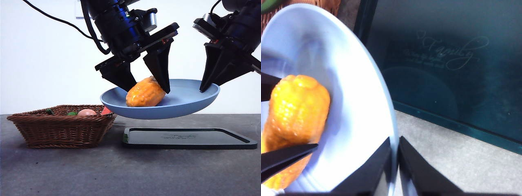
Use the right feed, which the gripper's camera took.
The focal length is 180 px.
> Distance of the corn at 295,114 from the lens in centimetres?
14.5 cm
> Which is the more distant of point 305,85 and point 370,26?
point 370,26
> Estimate how far from the lens point 374,98 is. In centimetres, please.
13.1 cm
> Judge whether point 314,76 lies more than 40 cm away from the camera.
nope
> Which one is less deep in the scene, point 298,126 or point 415,90?
point 298,126
> In this picture, how far from the camera is point 401,54 in centimetres?
24.7 cm
> How far are the corn at 295,114 and point 370,26 from each other in centimetres?
17.9 cm
